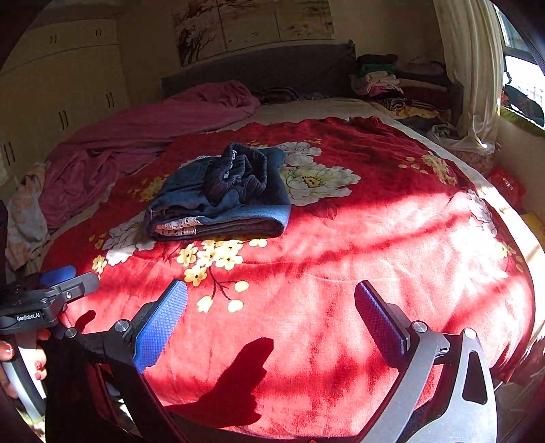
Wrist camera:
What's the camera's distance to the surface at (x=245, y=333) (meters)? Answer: 0.151 meters
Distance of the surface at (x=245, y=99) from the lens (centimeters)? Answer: 111.5 centimeters
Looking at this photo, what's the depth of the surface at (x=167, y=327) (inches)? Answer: 3.4 inches
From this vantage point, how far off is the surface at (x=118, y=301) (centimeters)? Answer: 18.8 centimeters
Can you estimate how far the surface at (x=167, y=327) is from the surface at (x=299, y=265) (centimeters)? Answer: 13.4 centimeters
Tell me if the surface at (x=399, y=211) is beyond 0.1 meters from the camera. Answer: yes
